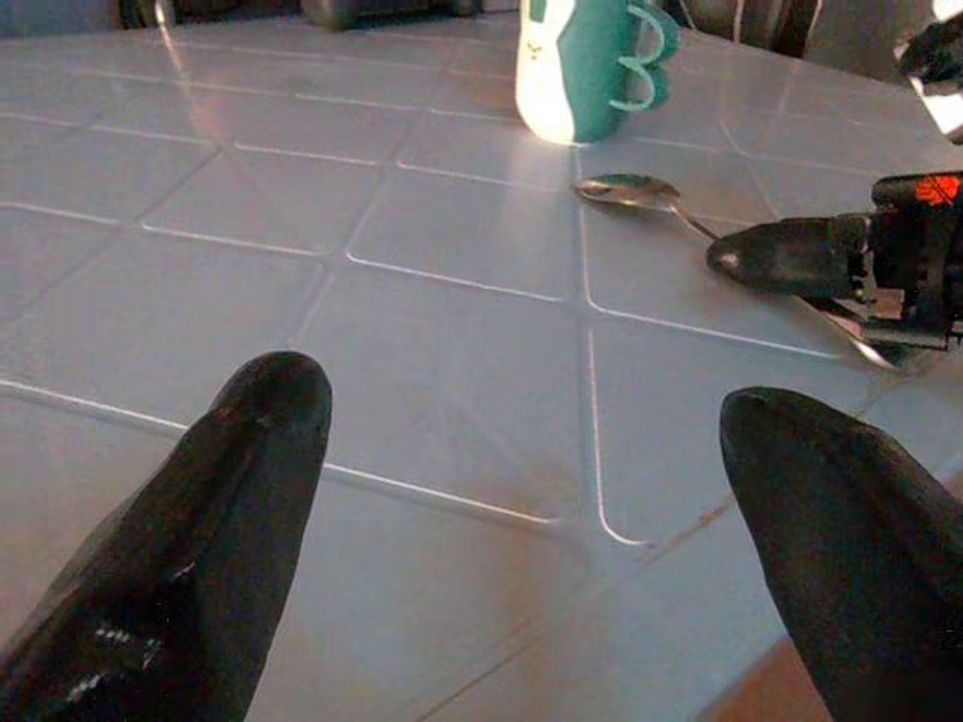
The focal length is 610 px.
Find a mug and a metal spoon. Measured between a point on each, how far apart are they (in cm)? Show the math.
Mug: at (580, 60), depth ≈ 34.3 cm
Metal spoon: at (620, 188), depth ≈ 31.3 cm
Offset in the image plane ≈ 8.2 cm
Depth offset = 34.3 - 31.3 = 3.0 cm
Distance = √(offset in the image plane² + depth offset²) = √(8.2² + 3.0²) = 8.7 cm
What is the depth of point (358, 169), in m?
0.343
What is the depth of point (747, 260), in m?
0.247
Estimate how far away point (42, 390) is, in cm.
19.4
